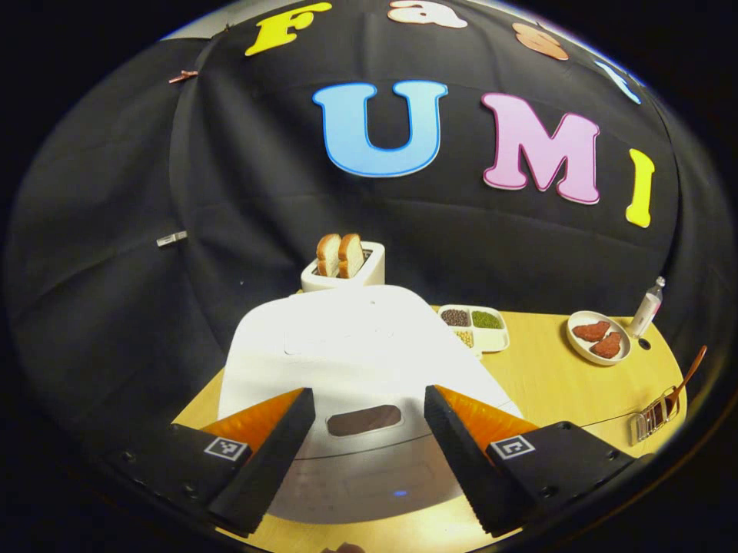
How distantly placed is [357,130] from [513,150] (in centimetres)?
37.8

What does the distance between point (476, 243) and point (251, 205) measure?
2.044 ft

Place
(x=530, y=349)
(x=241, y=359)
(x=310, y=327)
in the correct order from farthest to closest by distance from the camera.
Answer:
(x=530, y=349) → (x=310, y=327) → (x=241, y=359)

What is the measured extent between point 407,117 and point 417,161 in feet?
0.441

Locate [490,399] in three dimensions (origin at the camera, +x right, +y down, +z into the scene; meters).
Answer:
(0.096, 0.108, 0.153)

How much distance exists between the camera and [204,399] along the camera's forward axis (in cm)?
31.1

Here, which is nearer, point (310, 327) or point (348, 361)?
point (348, 361)

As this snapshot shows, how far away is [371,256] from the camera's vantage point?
1.683 feet

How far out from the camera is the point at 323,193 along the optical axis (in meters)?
0.589

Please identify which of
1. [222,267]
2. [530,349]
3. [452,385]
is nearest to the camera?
[452,385]

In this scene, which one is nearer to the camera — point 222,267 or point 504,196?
point 504,196

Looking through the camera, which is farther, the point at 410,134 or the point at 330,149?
the point at 330,149

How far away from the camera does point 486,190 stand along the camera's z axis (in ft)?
1.653

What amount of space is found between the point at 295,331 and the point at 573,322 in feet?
2.031

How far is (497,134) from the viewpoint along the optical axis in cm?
42.8

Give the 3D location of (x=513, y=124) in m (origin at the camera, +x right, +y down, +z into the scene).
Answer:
(0.348, -0.416, 0.400)

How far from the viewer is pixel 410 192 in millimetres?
546

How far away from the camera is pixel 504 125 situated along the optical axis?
1.343 ft

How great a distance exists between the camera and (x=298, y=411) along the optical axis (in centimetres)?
11.4

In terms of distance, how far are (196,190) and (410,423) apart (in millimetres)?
845

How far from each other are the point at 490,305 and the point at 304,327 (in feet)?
1.821

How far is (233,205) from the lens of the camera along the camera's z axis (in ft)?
2.076

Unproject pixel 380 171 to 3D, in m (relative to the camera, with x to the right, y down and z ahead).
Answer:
(0.029, -0.282, 0.534)
